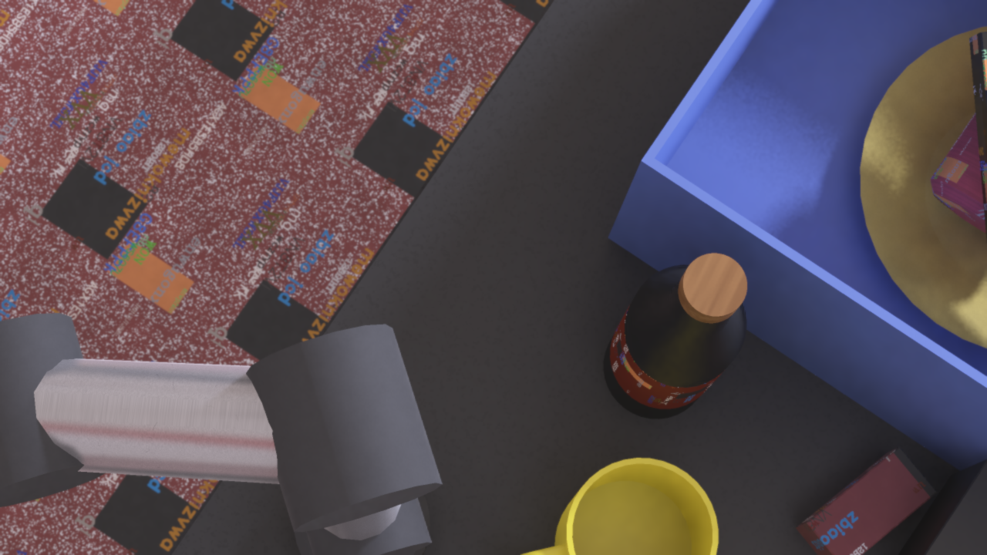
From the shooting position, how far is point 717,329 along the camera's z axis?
39.42 inches

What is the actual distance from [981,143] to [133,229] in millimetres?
1199

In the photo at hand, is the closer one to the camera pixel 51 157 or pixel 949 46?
pixel 949 46

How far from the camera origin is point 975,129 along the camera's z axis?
1165 mm

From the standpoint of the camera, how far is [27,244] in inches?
84.29

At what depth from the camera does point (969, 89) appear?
1221 millimetres

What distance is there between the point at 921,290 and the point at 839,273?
4.9 centimetres

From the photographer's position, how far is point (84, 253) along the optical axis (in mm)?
2142

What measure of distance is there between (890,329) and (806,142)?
0.21 m

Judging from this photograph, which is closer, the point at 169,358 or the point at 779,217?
the point at 779,217

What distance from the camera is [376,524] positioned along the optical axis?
0.94m

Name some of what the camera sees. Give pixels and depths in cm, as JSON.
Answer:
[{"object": "bottle", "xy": [677, 336], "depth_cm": 101.8}]

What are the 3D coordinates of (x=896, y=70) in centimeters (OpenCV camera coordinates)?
(23.8, -12.3, 123.2)

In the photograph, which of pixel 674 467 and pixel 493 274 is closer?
pixel 674 467

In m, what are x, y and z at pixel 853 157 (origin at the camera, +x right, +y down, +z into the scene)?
(0.211, -0.070, 1.219)

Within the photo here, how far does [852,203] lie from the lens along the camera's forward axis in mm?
1213

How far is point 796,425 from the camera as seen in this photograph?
1.19m

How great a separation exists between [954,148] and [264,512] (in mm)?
439
